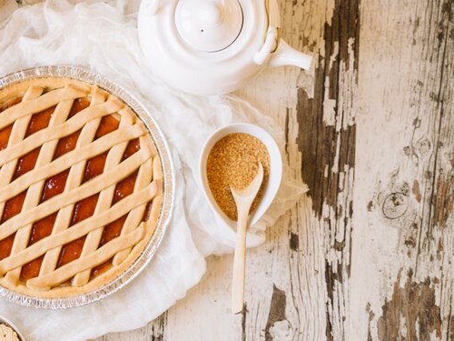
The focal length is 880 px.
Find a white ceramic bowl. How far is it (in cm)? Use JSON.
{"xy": [269, 184], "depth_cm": 83.8}
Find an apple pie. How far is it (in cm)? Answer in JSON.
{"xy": [53, 186], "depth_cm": 84.0}
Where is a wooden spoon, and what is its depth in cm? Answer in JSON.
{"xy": [241, 240], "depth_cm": 82.2}
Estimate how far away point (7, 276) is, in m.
0.834
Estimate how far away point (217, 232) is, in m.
0.857
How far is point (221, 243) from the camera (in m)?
0.860
